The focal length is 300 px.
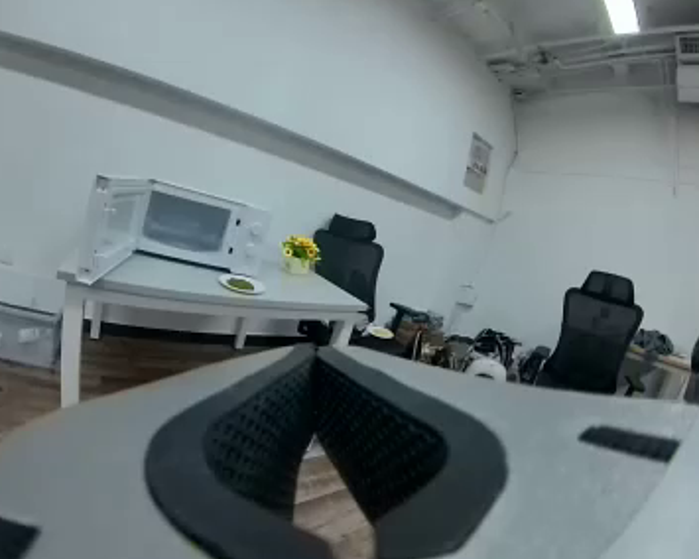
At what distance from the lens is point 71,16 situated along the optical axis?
2.262 ft

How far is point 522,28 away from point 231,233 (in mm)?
3186

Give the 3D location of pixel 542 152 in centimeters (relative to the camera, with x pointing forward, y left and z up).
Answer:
(303.1, -233.7, 137.8)

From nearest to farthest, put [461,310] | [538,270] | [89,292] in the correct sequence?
[89,292], [538,270], [461,310]

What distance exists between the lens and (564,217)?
2872mm

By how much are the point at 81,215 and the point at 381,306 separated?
2352 millimetres

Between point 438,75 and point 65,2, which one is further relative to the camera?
point 438,75

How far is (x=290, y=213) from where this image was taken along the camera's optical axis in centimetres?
193.9

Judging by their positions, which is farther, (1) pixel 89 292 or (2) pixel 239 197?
(2) pixel 239 197

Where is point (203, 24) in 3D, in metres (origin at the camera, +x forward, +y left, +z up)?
(1.081, 0.764, 1.324)

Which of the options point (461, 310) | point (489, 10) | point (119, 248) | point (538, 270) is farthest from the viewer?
point (461, 310)

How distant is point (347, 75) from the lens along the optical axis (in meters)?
1.689

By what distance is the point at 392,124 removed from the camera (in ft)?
6.716

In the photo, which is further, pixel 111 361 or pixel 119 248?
pixel 111 361

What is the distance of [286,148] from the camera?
5.803ft

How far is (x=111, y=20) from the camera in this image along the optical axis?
81.4cm

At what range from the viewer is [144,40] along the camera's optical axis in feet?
3.126

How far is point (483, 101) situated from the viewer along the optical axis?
2.687 metres

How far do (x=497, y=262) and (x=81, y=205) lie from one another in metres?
3.833

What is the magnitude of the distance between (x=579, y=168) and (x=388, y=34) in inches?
99.81

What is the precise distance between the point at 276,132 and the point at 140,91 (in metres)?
0.853

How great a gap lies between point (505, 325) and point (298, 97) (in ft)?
10.197

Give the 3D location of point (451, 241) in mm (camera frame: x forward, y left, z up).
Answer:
(3051, -1071, 373)
